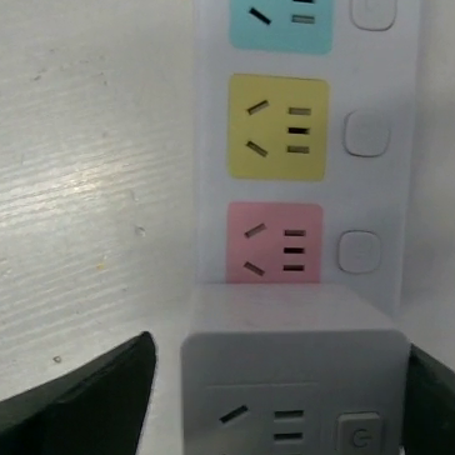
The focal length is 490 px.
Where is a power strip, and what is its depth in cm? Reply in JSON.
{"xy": [306, 70], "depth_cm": 16.4}
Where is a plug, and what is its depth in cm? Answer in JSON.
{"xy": [295, 369], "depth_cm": 12.4}
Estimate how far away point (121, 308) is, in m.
0.201
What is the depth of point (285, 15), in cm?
16.0
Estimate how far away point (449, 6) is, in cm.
19.5
